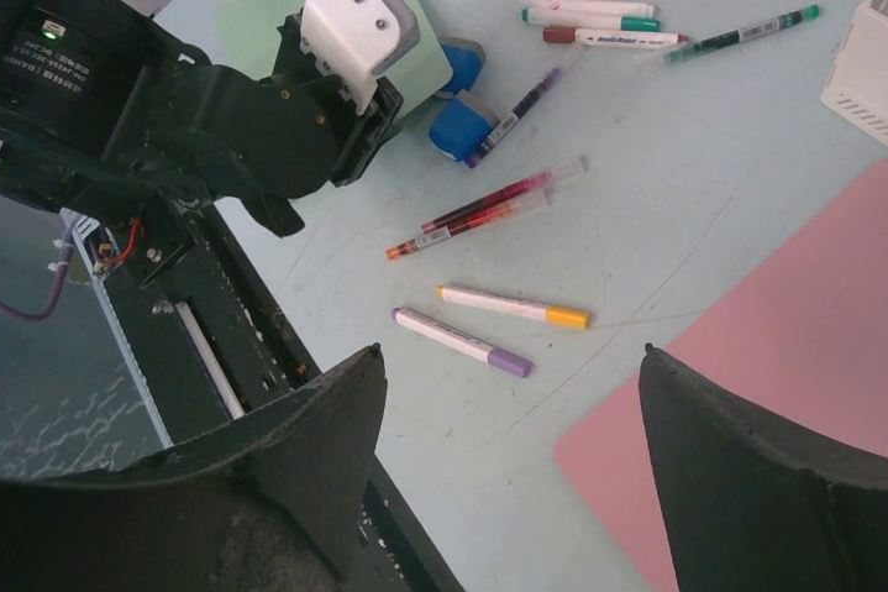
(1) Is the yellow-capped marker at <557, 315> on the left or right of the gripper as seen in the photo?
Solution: It's right for the yellow-capped marker at <557, 315>.
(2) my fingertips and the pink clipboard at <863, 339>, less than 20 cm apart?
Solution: No
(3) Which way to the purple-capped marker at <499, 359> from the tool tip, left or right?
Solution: Left, I think.
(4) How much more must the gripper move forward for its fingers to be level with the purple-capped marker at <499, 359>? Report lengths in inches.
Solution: It's 5.2 in.
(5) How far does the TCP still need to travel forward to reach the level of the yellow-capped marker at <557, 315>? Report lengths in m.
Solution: 0.153 m more.
